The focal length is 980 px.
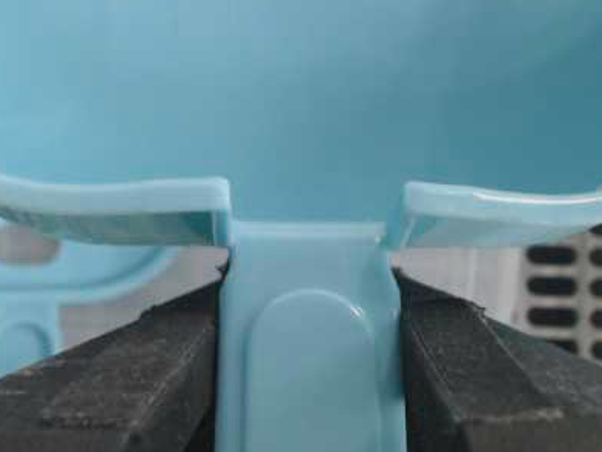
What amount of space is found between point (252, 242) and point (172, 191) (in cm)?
1.9

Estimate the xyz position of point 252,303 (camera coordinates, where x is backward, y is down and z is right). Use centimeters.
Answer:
(-13.4, 1.1, -0.7)

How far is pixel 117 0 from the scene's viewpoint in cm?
18.1

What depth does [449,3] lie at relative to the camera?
181mm

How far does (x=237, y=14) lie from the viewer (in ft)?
0.594

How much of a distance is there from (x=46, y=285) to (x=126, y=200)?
0.238 metres

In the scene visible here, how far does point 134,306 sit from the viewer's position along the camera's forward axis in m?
0.355

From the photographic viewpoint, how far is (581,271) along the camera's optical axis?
0.438 meters

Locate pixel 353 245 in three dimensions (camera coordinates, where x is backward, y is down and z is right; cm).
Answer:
(-13.7, 0.3, 0.7)

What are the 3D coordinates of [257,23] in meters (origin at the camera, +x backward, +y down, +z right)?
(-0.181, -0.037, -0.008)

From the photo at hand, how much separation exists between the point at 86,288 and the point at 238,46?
19.0 cm

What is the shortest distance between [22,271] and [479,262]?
17.7cm

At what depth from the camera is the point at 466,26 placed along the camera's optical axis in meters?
0.181

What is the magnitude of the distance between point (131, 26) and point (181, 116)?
0.019 metres

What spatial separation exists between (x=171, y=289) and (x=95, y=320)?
29 millimetres

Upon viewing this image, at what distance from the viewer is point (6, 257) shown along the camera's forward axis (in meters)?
0.354

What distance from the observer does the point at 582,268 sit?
1.440ft

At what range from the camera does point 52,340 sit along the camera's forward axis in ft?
1.133
